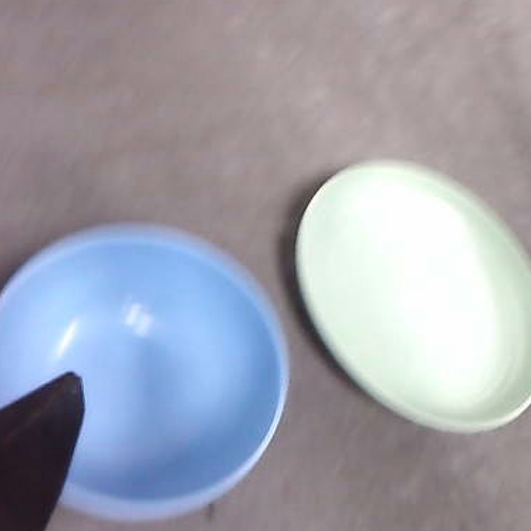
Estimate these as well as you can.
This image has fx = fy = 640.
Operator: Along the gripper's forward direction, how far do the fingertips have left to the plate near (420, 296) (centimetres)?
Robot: 30.6 cm.
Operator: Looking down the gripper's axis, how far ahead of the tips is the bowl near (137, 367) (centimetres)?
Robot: 18.7 cm.
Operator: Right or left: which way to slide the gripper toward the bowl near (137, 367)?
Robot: Left.
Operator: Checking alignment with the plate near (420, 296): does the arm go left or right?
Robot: Right.
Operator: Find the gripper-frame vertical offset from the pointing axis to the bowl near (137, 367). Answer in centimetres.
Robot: 11.4 cm down.
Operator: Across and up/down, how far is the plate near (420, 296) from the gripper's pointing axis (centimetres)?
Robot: 6.7 cm to the right, then 13.1 cm down.
